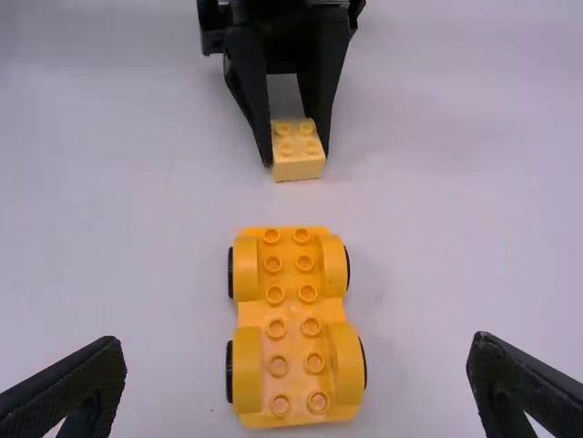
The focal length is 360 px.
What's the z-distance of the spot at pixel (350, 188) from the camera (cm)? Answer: 23.7 cm
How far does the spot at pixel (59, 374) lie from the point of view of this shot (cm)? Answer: 7.1 cm
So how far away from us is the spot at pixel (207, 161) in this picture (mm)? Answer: 238 mm
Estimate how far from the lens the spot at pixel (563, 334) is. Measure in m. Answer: 0.198 m
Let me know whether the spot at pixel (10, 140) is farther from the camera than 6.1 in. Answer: yes
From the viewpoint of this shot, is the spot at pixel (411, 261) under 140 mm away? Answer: no
